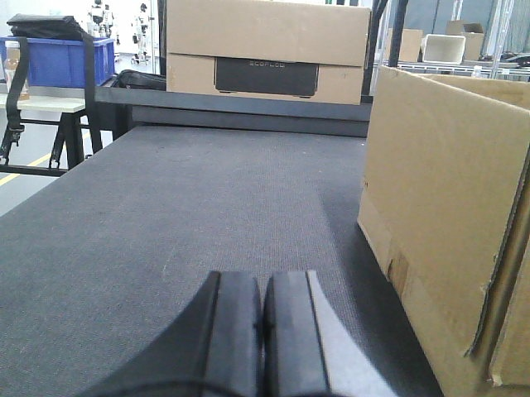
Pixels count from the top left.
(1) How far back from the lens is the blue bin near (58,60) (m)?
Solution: 1.366 m.
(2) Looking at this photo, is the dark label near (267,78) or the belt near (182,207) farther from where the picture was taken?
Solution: The dark label.
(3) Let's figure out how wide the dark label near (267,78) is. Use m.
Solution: 0.085 m.
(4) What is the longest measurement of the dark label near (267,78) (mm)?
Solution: 275 mm.
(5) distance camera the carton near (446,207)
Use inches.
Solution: 11.2 in.
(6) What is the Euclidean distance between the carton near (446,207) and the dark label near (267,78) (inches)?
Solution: 35.1 in.
